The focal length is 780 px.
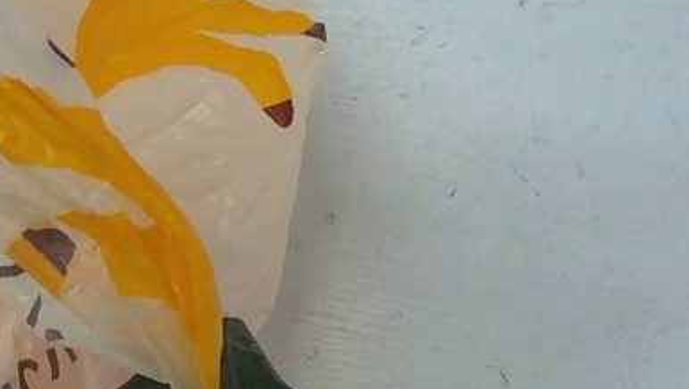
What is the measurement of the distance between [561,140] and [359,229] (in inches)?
2.69

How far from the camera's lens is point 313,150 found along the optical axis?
0.821 ft

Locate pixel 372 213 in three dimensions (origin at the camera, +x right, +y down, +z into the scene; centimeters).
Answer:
(0.8, 0.6, 24.5)

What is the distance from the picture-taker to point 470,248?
9.54 inches

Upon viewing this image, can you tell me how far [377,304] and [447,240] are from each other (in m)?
0.029

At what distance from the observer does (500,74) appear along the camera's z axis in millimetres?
260

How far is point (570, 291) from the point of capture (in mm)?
239

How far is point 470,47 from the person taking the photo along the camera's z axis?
10.35 inches

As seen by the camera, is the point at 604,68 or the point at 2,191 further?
the point at 604,68

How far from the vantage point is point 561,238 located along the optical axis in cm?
24.4

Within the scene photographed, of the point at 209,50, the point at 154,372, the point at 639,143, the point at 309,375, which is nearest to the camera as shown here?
the point at 154,372

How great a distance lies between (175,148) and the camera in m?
0.187

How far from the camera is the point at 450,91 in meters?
0.258

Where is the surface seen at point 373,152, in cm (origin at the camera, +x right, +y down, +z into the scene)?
(0.8, -1.3, 25.1)

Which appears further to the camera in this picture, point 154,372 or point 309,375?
point 309,375

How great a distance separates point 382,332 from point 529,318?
0.043 m

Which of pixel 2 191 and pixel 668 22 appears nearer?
pixel 2 191

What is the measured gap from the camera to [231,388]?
10.0cm

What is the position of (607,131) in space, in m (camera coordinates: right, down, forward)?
(0.080, -0.019, 0.255)

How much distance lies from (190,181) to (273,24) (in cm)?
5.1

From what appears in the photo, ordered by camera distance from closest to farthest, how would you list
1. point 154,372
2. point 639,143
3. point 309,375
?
point 154,372 → point 309,375 → point 639,143

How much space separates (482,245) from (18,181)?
156 millimetres
